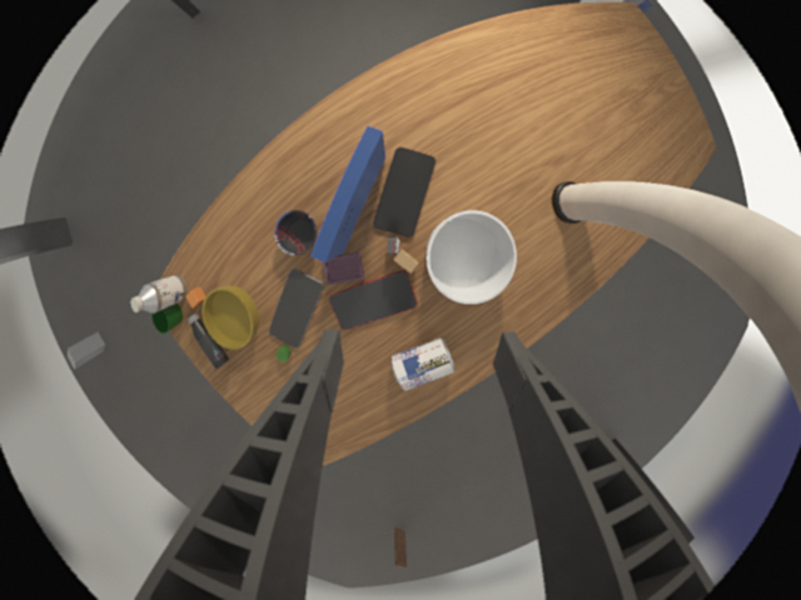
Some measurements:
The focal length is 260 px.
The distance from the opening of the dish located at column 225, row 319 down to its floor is 3 centimetres.
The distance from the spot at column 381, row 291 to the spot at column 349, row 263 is 8 centimetres.
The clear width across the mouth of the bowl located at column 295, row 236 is 8 centimetres.
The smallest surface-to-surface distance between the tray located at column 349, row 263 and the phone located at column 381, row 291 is 1 centimetre.
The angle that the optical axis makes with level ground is 74°.
